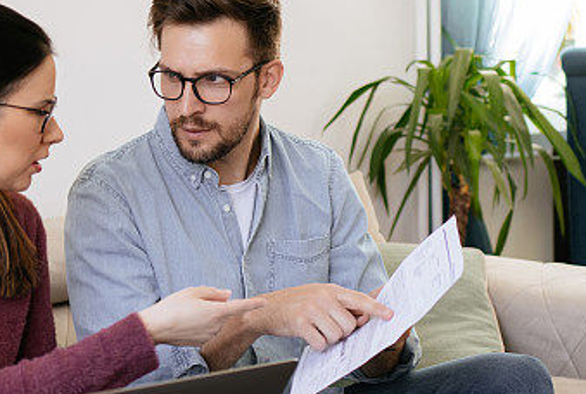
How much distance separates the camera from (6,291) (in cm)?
156

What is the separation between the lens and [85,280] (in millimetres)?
1743

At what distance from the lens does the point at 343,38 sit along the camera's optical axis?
10.8 feet

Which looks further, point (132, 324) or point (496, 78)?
point (496, 78)

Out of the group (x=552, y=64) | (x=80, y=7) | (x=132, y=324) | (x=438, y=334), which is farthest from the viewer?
(x=552, y=64)

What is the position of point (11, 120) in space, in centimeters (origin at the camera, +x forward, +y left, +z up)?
(148, 33, 9)

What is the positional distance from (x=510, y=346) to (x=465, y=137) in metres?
0.90

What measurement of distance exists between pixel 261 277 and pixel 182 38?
367 millimetres

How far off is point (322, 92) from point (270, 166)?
1.36 metres

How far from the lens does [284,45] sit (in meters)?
3.12

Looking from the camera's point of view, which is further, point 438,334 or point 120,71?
point 120,71

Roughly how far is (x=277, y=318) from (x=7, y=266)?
0.34 m

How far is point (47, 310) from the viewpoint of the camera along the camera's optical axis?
1667 mm

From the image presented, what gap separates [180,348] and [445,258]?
402mm

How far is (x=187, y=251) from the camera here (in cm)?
179

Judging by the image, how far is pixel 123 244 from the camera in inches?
69.0

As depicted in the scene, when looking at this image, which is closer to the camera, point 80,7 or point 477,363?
point 477,363

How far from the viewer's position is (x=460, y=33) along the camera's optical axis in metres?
3.54

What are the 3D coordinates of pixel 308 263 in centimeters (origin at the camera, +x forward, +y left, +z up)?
(188, -2, -10)

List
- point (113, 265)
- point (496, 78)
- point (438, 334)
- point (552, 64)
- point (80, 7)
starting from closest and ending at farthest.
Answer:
point (113, 265) → point (438, 334) → point (80, 7) → point (496, 78) → point (552, 64)

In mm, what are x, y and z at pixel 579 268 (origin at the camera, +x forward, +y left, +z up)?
(2442, -562, -141)

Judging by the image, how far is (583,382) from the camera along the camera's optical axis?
2.29 meters

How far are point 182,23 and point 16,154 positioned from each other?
1.27 feet
